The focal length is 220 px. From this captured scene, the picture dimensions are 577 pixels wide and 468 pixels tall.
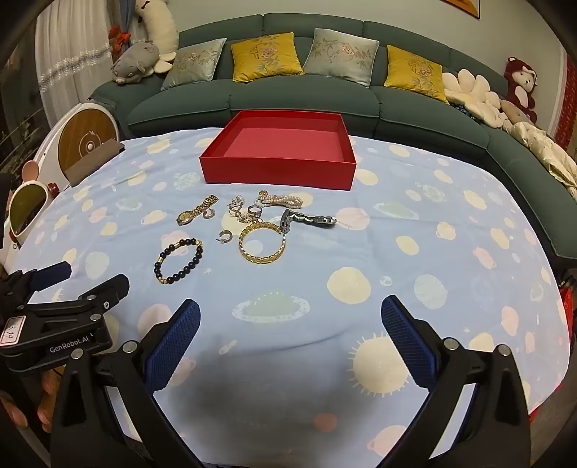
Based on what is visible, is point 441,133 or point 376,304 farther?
point 441,133

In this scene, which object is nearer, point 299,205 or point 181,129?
point 299,205

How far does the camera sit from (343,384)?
6.20 inches

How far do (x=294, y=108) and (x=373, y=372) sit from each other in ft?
3.269

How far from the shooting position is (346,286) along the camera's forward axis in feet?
0.739

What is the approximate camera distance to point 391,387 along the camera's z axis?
0.493 ft

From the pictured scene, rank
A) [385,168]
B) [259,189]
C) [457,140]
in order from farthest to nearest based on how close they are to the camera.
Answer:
[457,140]
[385,168]
[259,189]

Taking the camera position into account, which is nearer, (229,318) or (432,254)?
(229,318)

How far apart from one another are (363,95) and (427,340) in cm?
109.4

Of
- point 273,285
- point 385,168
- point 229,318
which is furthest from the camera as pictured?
point 385,168

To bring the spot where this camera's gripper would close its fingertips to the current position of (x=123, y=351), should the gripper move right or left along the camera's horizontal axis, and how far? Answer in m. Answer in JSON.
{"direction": "left", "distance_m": 0.062}

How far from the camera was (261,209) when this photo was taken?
12.01 inches

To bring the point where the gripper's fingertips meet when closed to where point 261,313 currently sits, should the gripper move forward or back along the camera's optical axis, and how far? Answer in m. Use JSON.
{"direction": "forward", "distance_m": 0.076}

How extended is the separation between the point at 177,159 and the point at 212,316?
0.360 metres

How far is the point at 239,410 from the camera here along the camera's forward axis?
141 millimetres

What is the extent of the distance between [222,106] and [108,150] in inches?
24.12

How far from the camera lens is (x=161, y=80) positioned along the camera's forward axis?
1106 mm

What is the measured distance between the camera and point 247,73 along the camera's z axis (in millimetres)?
1038

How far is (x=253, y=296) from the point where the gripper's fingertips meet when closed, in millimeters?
101

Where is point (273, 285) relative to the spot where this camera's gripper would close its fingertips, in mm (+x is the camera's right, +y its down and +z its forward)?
(-17, 18, 99)

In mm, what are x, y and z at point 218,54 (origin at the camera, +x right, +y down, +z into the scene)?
(-469, -1189, 1062)

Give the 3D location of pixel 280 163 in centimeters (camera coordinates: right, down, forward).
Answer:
(-1.2, -10.1, 31.0)

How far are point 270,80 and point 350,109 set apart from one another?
0.464m

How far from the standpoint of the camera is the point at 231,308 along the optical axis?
0.209 metres

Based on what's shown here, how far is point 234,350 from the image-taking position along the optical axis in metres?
0.179

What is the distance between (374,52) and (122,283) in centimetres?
156.8

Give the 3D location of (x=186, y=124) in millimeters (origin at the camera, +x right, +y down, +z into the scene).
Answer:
(-535, -574, 976)
